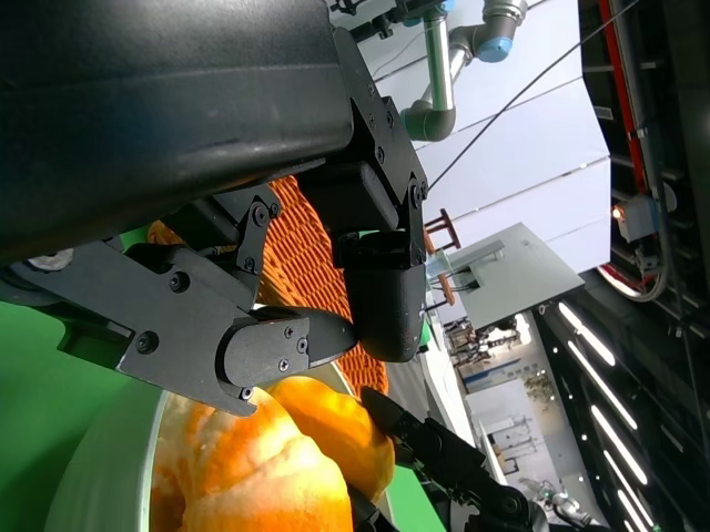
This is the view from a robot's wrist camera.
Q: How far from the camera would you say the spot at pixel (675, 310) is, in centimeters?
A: Roughly 381.7 centimeters from the viewpoint.
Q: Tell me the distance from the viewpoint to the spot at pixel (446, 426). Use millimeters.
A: Maybe 1142 millimeters.
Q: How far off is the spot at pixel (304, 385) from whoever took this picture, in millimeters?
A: Around 271 millimeters.
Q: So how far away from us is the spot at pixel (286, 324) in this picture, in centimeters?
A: Approximately 13.5 centimeters.
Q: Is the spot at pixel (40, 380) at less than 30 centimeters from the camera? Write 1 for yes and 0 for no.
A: 1
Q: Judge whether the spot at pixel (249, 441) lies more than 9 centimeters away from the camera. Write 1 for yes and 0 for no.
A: 1
